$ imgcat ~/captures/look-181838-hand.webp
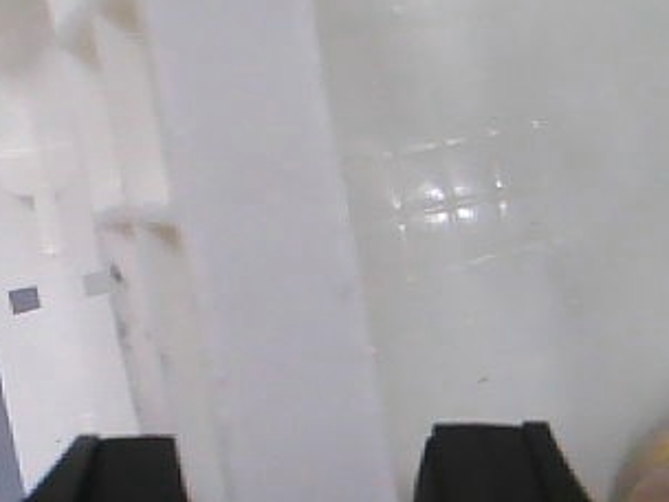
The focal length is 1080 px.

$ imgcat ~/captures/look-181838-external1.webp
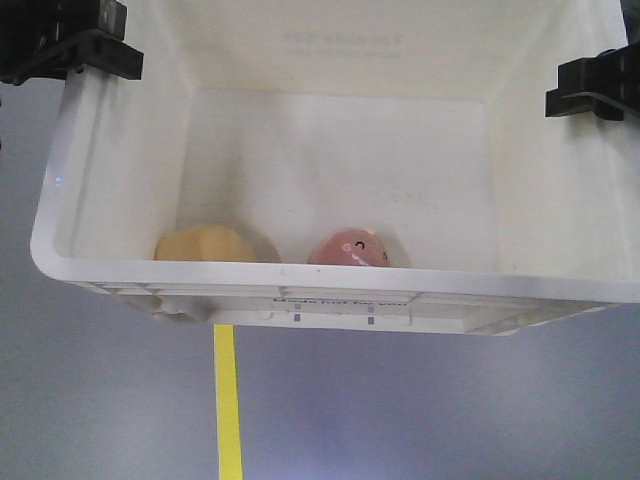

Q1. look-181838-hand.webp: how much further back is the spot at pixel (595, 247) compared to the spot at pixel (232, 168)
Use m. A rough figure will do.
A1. 0.29 m behind.

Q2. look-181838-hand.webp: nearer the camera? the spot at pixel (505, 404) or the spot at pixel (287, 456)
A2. The spot at pixel (287, 456) is the nearer one.

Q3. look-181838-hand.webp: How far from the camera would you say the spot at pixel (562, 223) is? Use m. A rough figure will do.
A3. Close to 0.37 m.

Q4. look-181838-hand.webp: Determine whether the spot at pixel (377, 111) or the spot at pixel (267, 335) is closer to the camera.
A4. It's the spot at pixel (267, 335).

